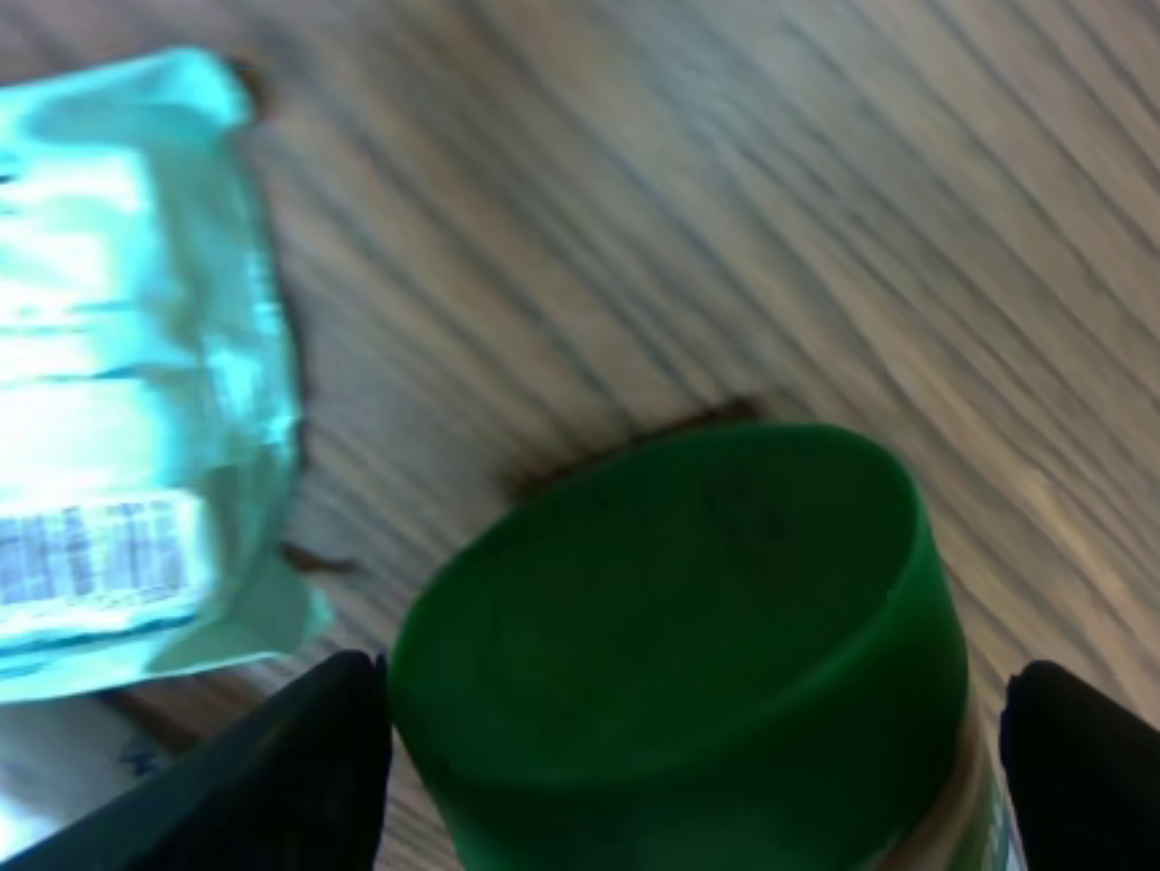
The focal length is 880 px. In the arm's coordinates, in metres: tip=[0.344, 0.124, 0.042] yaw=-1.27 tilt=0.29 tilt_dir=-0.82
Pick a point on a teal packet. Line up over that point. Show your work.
Teal packet: pixel (74, 393)
Where the gripper would land: (704, 702)
Offset right in the picture ~ -0.066 m
Offset up in the picture ~ 0.030 m
Picture right, in the arm's axes = (cos(yaw), sin(yaw)) = (cos(-1.27), sin(-1.27)) = (0.296, -0.955)
Picture up, in the arm's axes = (-sin(yaw), cos(yaw)) = (0.955, 0.296)
Move = offset right * picture right + offset up * picture up = -0.066 * (0.296, -0.955) + 0.030 * (0.955, 0.296) = (0.009, 0.072) m
New position = tip + move = (0.344, 0.124) + (0.009, 0.072) = (0.353, 0.196) m
Length of the move = sqrt(0.009**2 + 0.072**2) = 0.073 m
Lined up already (within 0.02 m)? 0.073 >= 0.02, so no
